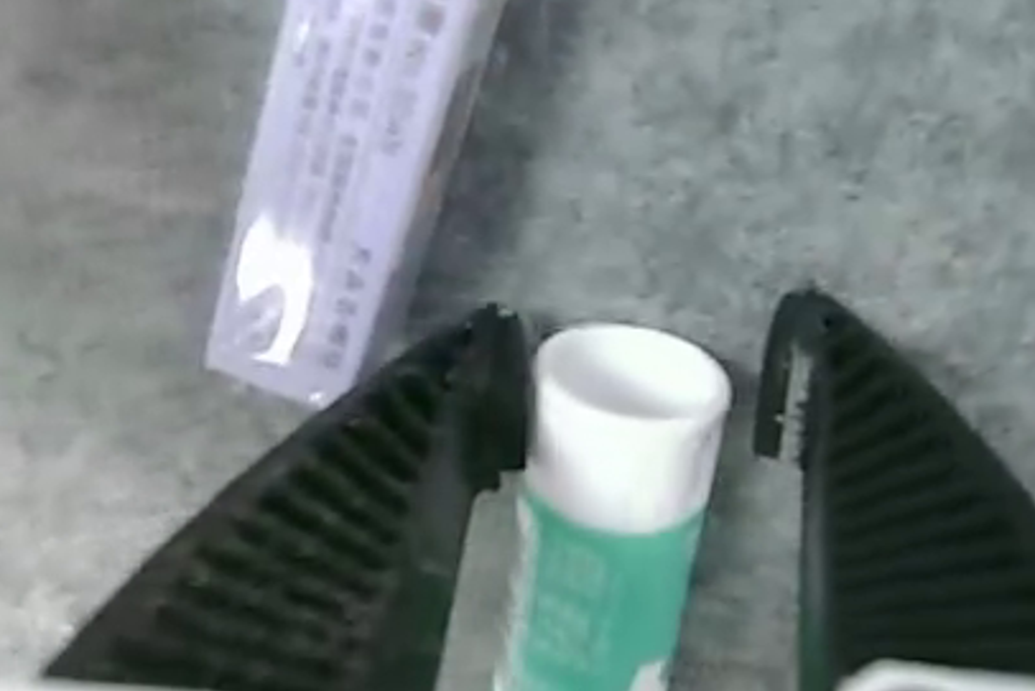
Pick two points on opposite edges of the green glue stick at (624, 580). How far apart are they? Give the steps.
Physical span ≈ 1.7 cm
Edges: (516, 566), (687, 589)
Span in the image = √((687 − 516)² + (589 − 566)²) = 173 px
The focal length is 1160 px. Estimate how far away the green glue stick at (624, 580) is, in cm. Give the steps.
Depth = focal length × physical span / span in the image = 1160 × 1.7 / 173 = 11.4 cm
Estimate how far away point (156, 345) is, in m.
0.123
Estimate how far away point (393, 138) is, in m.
0.096
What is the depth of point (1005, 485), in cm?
9.7
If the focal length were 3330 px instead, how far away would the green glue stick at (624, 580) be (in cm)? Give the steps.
Depth = focal length × physical span / span in the image = 3330 × 1.7 / 173 = 32.7 cm
